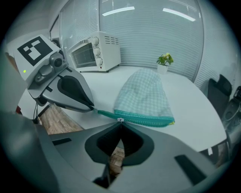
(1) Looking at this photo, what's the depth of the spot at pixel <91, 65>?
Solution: Around 14.5 inches.
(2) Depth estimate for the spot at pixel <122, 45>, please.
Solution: Around 17.0 inches.
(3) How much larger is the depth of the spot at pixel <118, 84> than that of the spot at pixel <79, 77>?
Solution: Around 5.8 inches.
